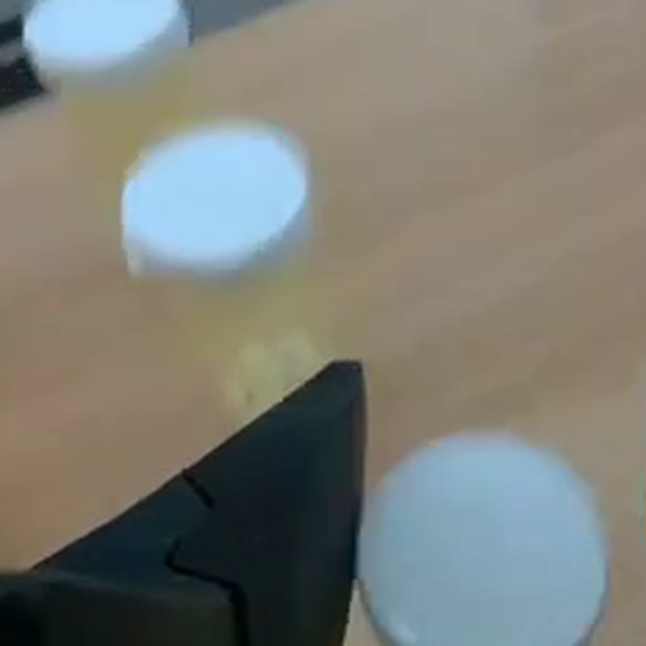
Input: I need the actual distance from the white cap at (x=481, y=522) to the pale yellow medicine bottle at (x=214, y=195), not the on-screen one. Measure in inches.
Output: 2.3 in
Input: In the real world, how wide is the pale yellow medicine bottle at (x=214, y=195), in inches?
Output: 0.9 in
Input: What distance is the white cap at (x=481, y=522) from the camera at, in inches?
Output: 3.6 in
